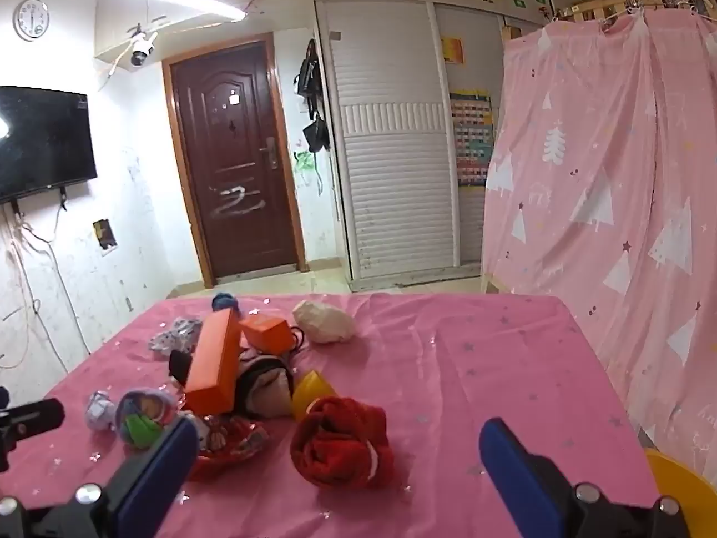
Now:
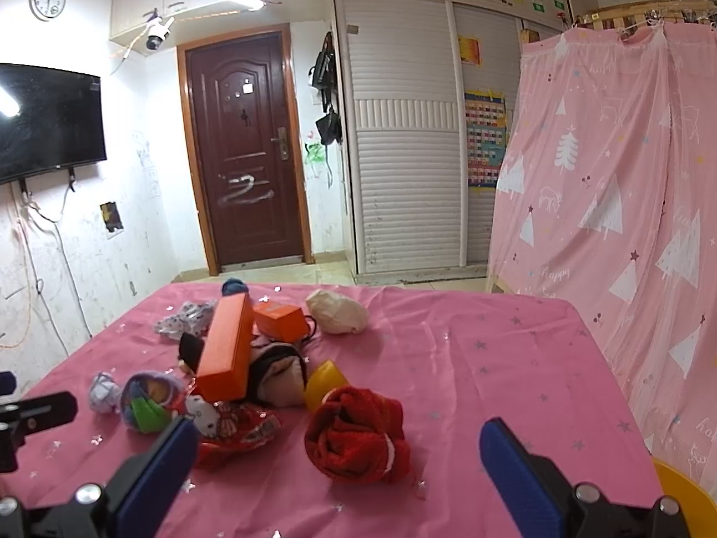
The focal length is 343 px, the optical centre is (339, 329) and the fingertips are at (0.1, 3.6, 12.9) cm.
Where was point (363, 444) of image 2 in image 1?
[347, 452]
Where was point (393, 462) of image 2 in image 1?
[376, 468]
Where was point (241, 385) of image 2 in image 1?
[229, 398]
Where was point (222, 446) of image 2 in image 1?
[213, 458]
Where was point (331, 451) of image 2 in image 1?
[316, 460]
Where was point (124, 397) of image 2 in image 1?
[119, 414]
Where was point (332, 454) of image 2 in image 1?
[317, 463]
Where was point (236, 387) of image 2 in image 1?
[224, 401]
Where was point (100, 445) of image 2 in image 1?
[98, 461]
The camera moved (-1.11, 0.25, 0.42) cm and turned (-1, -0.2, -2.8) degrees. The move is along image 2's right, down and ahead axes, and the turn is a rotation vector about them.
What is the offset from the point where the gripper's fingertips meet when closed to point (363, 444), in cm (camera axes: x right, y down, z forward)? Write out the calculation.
Match in image 1: (347, 452)
Lens distortion: too large to triangulate
Estimated depth ≈ 16.8 cm
Right of the camera ≈ 1.2 cm
Down from the camera ≈ 5.9 cm
From the fingertips = (right, down, depth) − fingertips = (1.2, 5.9, 16.8) − (0.1, 3.6, 12.9) = (1.1, 2.3, 3.9) cm
Between the fingers? no
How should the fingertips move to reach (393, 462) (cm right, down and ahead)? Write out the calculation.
Match in image 1: (376, 468)
Lens distortion: small
With the camera's turn undone = (376, 468) rotated by (1, 0.2, 2.8) degrees = (370, 463)
Shift in x = 370 − 393 = -23 px
Pixels from centre = 370 − 339 = 31 px
Depth = (focal length × move right − pixels from centre × move ahead) / shift = (343 × (-1.11) − 31 × 0.42) / (-23) = (-380.73 − 13.02) / (-23) = -393.75 / (-23) = 17.1 cm
Right of the camera ≈ 2.9 cm
Down from the camera ≈ 7.1 cm
From the fingertips = (right, down, depth) − fingertips = (2.9, 7.1, 17.1) − (0.1, 3.6, 12.9) = (2.8, 3.5, 4.2) cm
Between the fingers? no
